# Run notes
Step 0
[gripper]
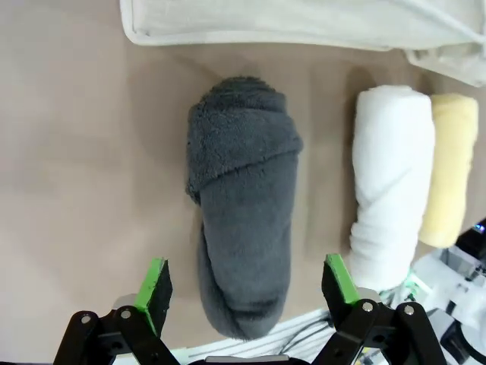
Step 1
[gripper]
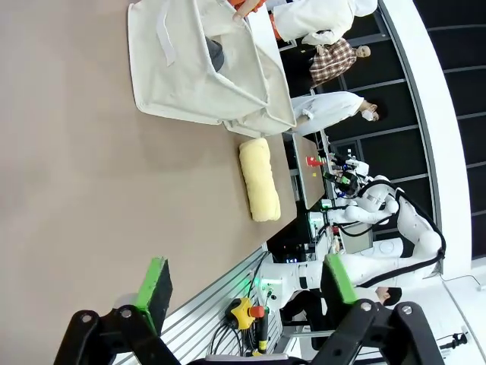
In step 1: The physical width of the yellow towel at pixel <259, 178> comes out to 0.072 m.
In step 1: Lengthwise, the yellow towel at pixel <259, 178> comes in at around 0.209 m.
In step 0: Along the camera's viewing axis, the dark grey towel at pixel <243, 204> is 0.175 m out.
